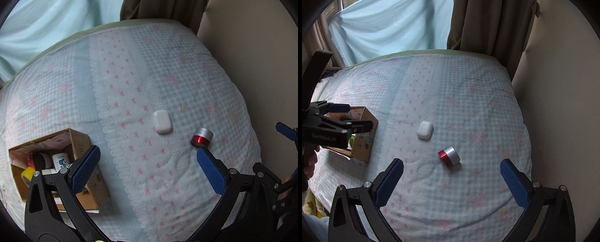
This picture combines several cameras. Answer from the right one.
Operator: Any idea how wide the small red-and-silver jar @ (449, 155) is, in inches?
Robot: Approximately 1.7 inches.
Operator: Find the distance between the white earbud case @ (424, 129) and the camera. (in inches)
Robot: Approximately 13.8 inches.
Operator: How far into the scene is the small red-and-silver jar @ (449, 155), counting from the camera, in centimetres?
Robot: Approximately 28.6 centimetres.
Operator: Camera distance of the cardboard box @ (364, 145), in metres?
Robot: Approximately 0.293 metres.
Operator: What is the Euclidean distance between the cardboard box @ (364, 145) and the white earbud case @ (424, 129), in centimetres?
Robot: Approximately 21.6 centimetres.
